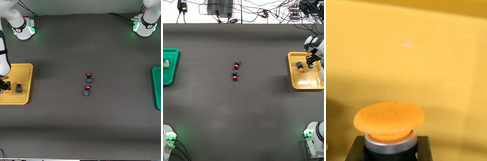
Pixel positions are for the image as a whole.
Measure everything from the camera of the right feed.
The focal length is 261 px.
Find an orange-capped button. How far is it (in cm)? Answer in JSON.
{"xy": [387, 120], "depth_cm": 13.5}
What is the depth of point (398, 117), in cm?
13.9
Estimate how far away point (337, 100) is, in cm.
19.8
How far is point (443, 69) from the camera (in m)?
0.194
